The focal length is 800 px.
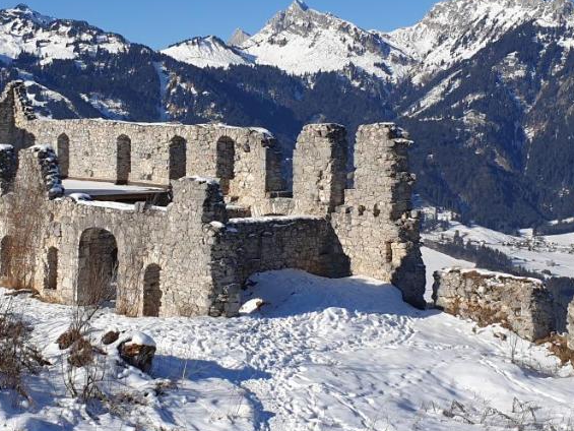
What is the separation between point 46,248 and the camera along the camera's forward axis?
22484 millimetres

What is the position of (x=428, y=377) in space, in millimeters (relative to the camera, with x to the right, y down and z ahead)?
(2804, 3232, 16286)

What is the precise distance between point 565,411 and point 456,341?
463cm

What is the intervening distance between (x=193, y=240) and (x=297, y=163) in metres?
6.13

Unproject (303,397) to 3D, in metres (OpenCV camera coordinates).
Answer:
(0.27, 3.17, 14.07)

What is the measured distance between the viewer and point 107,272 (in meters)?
22.1

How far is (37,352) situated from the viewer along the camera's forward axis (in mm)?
12971

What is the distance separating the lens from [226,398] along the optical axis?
13408 millimetres

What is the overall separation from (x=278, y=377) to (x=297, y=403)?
1.28m

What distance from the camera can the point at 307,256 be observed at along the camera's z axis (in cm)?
2279

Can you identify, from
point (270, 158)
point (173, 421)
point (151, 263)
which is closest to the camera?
point (173, 421)

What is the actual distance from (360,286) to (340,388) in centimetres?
708

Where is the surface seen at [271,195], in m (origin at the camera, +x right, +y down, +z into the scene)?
(-0.51, -0.65, 26.00)

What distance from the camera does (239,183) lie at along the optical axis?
28021mm

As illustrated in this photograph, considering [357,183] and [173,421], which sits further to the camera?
[357,183]

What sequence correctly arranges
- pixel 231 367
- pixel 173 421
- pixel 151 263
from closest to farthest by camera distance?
1. pixel 173 421
2. pixel 231 367
3. pixel 151 263

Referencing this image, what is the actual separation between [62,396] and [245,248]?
29.8 feet

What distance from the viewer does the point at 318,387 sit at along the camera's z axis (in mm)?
14640

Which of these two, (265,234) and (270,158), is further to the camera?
(270,158)

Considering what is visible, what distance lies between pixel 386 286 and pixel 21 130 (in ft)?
71.4

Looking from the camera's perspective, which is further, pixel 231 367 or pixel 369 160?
pixel 369 160

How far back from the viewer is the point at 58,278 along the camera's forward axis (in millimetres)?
22299

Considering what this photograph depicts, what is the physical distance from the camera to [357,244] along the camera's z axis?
23136 millimetres
